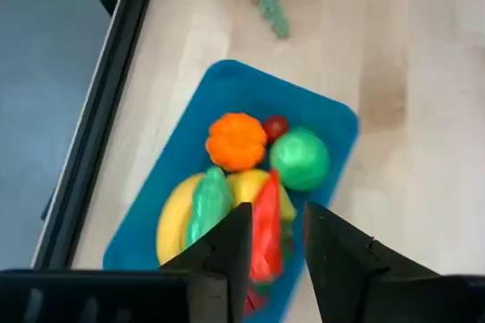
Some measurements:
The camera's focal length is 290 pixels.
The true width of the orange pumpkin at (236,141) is 5 cm.
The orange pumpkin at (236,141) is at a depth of 24 cm.
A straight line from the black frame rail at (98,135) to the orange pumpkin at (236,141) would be 13 cm long.
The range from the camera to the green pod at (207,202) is 21 cm.
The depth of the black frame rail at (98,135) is 26 cm.
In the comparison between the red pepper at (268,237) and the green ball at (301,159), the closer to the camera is the red pepper.
